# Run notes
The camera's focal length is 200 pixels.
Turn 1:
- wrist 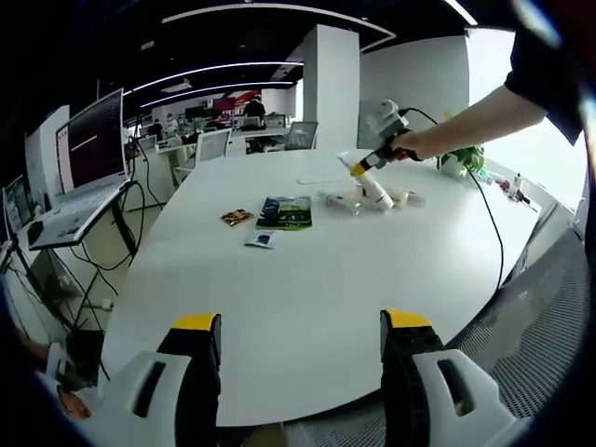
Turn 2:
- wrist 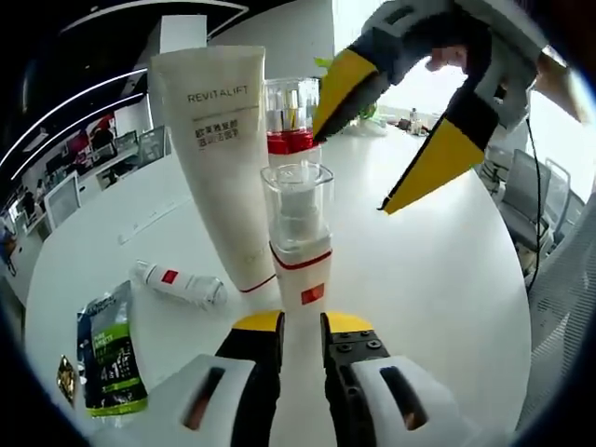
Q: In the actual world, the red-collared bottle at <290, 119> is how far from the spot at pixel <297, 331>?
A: 15.1 cm
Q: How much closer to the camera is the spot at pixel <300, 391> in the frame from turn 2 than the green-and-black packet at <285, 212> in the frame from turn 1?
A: 35.5 cm
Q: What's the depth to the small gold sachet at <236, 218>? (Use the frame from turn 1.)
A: 43.7 cm
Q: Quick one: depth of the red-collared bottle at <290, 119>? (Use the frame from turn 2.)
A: 11.1 cm
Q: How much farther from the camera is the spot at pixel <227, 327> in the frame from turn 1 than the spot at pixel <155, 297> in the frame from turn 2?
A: 5.4 cm
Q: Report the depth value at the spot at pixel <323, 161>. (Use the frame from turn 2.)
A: 44.7 cm
